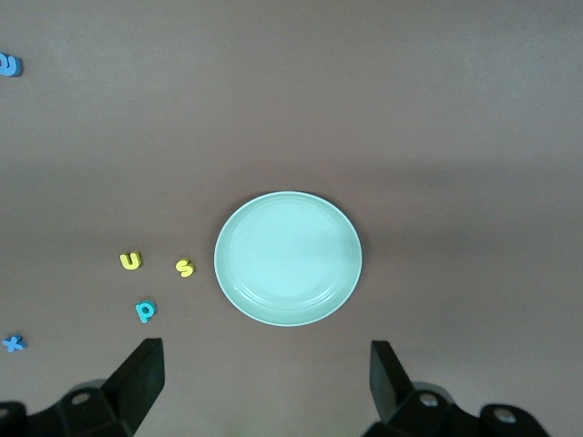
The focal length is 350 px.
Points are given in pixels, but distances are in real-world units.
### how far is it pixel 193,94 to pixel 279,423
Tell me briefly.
0.533 metres

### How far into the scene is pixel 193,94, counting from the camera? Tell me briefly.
About 0.424 metres.

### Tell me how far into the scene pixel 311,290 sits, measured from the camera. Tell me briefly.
0.508 metres from the camera.

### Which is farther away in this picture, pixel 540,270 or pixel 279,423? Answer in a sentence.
Pixel 279,423 is farther.

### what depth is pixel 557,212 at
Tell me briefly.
Approximately 0.473 metres.

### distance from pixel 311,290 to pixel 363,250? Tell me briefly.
Approximately 0.094 metres.

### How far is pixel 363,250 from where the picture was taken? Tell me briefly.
Maybe 0.491 metres.

